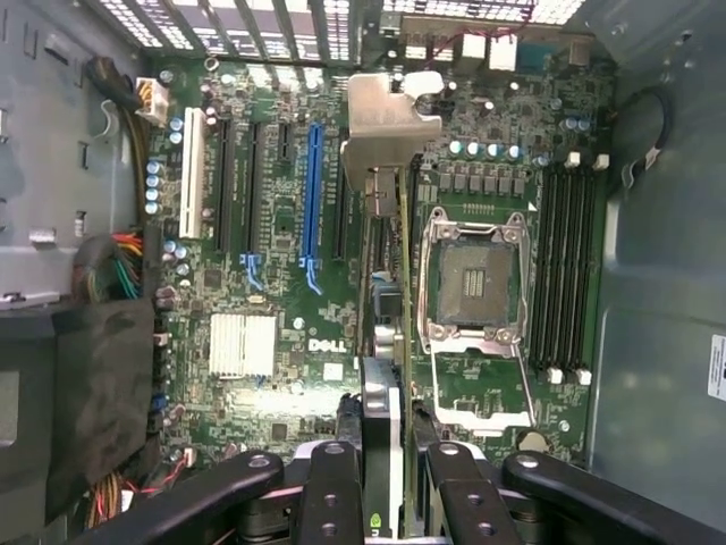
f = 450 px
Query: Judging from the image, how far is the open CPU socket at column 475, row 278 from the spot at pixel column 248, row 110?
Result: 19.6cm
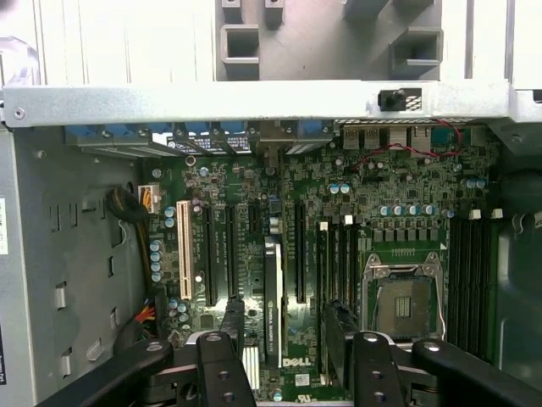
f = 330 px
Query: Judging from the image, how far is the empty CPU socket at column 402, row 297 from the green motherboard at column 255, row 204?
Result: 16.2cm
